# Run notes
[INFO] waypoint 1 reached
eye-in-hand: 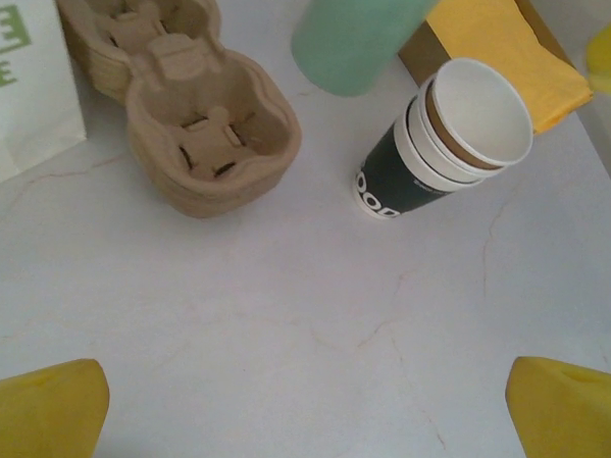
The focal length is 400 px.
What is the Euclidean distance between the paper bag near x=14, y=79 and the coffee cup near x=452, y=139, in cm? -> Around 26.6 centimeters, point to point.
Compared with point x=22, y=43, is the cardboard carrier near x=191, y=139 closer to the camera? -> no
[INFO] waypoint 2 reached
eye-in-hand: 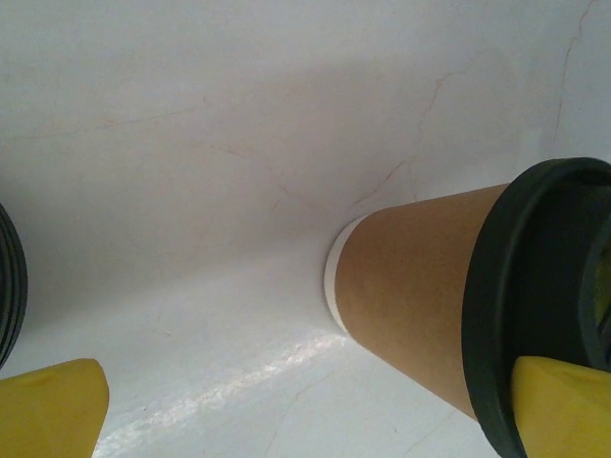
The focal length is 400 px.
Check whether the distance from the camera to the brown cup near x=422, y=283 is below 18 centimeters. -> yes
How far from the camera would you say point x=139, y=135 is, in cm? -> It's about 14.2 centimeters away.
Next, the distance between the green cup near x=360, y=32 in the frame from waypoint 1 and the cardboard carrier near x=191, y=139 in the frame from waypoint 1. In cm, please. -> 18.4 centimeters
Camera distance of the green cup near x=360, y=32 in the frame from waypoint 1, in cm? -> Close to 36.0 centimeters.
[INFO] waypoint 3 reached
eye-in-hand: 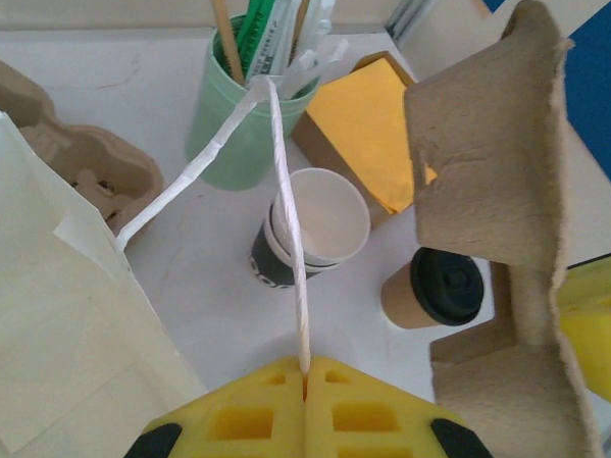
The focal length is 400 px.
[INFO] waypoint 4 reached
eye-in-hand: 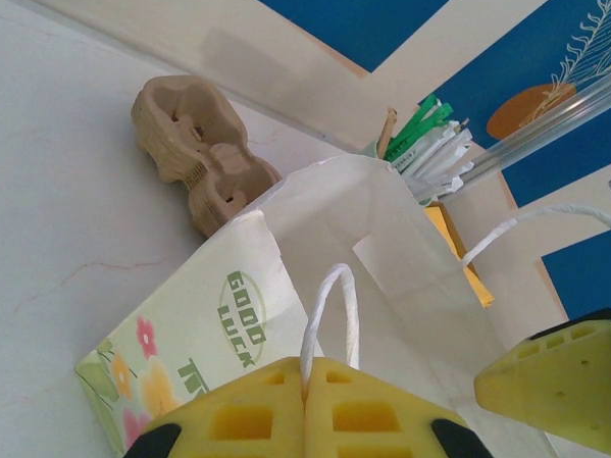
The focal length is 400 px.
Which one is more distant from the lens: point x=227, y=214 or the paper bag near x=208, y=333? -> Point x=227, y=214.
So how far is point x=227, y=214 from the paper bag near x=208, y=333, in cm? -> I'd say 21.7 centimeters.
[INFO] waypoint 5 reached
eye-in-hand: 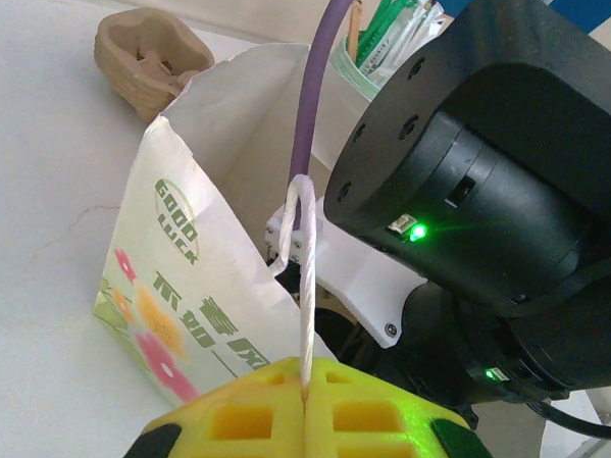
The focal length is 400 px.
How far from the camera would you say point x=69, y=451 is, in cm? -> Depth: 29.3 centimeters.
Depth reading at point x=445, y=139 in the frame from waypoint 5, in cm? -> 8.6 centimeters, roughly.
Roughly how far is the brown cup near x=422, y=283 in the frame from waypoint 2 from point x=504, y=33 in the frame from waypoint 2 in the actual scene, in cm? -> The distance is about 19.2 centimeters.
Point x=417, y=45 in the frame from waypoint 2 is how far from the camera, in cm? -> It's 20.1 centimeters away.
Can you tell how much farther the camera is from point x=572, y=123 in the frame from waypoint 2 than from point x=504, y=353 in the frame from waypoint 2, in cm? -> 17.3 centimeters farther.
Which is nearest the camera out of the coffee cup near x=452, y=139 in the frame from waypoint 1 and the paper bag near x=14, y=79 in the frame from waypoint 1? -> I'd say the paper bag.
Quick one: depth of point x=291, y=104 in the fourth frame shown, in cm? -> 67.5 centimeters or so.
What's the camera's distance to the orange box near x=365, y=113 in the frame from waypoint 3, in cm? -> 55.5 centimeters from the camera.
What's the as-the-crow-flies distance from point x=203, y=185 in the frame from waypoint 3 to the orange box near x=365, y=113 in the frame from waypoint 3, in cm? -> About 24.7 centimeters.
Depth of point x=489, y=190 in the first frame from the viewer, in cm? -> Depth: 47.5 centimeters.
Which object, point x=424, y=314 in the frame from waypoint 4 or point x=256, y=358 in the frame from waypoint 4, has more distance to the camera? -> Looks like point x=424, y=314 in the frame from waypoint 4.
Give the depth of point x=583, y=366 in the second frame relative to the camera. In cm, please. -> That's 8.4 centimeters.
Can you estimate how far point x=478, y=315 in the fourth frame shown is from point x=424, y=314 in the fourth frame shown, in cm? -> That's roughly 3.2 centimeters.
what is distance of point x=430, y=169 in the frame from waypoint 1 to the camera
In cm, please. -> About 29.9 centimeters from the camera.
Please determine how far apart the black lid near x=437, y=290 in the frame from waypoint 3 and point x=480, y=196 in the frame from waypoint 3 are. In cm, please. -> Close to 27.5 centimeters.
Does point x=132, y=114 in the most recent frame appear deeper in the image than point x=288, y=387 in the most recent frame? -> yes
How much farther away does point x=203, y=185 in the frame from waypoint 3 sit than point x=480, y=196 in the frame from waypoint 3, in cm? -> Estimated 32.2 centimeters.
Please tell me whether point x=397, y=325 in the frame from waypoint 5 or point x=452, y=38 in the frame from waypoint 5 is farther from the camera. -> Point x=397, y=325 in the frame from waypoint 5, it's more distant.
